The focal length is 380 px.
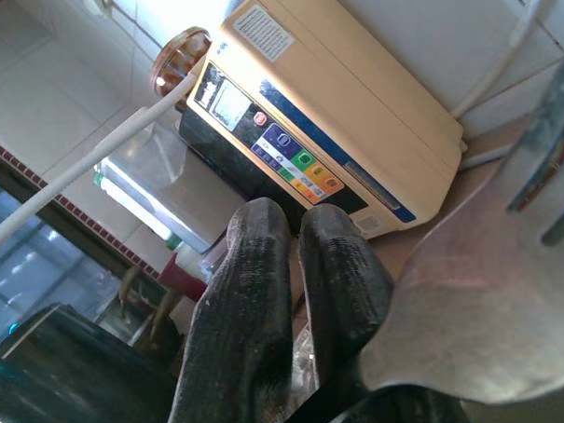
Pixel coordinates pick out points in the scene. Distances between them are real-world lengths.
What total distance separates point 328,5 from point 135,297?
1.994 ft

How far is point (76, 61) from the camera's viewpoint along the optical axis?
0.931m

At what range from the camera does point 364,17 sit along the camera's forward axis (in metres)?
0.417

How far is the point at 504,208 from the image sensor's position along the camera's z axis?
0.064m

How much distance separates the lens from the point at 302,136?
364 millimetres

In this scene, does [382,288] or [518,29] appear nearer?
[382,288]

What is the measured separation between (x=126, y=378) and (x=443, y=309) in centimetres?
47.8

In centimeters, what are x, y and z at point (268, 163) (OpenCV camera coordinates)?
(-1.7, -5.6, 43.2)

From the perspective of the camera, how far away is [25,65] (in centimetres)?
89.9

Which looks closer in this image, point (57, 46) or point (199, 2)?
point (199, 2)

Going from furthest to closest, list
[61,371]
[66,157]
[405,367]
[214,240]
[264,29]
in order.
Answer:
[66,157] > [214,240] > [61,371] > [264,29] > [405,367]

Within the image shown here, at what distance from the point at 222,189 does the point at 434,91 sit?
1.018 feet

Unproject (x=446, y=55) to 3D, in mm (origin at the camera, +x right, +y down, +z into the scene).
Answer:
(176, -168, 395)

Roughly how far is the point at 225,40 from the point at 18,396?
0.427 m

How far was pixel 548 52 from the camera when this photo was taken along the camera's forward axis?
34.1 centimetres

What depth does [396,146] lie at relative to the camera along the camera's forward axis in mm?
361

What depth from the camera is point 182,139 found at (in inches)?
21.49

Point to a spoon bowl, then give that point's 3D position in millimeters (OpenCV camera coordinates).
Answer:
(472, 320), at (29, 17, 58)
